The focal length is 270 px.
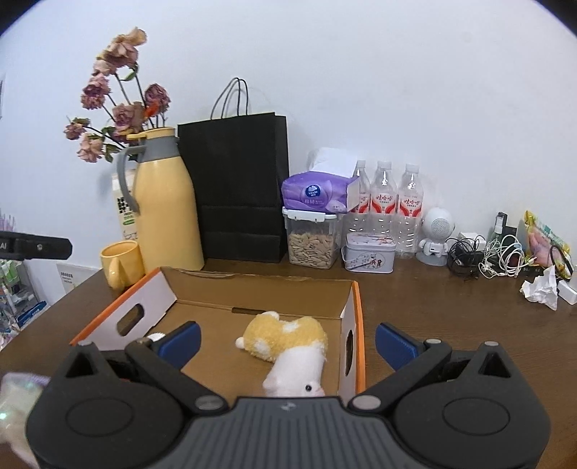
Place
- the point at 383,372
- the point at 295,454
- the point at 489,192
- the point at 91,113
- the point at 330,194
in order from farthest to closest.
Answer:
the point at 91,113, the point at 489,192, the point at 330,194, the point at 383,372, the point at 295,454

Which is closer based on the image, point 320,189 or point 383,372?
point 383,372

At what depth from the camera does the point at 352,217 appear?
600mm

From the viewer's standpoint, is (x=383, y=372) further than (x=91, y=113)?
No

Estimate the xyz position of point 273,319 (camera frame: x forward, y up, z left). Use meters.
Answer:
(0.325, -0.072, 0.020)

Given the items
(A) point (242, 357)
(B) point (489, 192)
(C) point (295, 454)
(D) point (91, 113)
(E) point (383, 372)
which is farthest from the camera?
(D) point (91, 113)

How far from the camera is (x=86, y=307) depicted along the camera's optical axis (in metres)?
0.425

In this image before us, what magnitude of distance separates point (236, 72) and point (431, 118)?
48.7cm

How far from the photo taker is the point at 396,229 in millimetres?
586

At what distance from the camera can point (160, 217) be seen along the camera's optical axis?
466mm

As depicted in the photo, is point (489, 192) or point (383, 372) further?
point (489, 192)

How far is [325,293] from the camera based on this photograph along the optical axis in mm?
391

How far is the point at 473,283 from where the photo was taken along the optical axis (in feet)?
1.603

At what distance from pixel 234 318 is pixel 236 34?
67.7cm

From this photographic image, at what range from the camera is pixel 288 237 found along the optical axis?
57.0cm

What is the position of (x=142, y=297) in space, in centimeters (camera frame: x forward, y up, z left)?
(37.3, -5.7, 23.0)

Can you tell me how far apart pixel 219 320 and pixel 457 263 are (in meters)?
0.551

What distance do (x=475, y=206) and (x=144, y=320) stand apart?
0.764m

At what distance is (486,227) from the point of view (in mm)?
572

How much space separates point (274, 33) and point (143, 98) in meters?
0.349

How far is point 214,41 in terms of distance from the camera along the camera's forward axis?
1.672 feet

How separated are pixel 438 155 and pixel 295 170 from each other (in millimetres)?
353

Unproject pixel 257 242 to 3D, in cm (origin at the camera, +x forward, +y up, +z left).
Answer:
(59.4, 3.9, 7.3)
